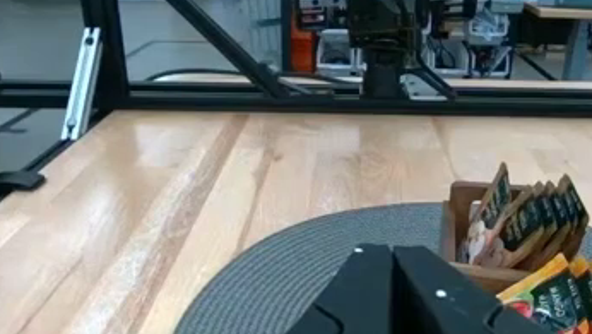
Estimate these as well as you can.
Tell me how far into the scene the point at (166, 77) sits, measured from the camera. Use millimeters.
843 mm
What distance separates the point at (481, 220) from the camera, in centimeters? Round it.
35 cm
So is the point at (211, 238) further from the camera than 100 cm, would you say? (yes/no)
no
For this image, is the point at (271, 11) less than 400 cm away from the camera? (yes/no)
yes
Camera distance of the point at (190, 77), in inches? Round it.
33 in
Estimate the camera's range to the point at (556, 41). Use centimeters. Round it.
243 cm
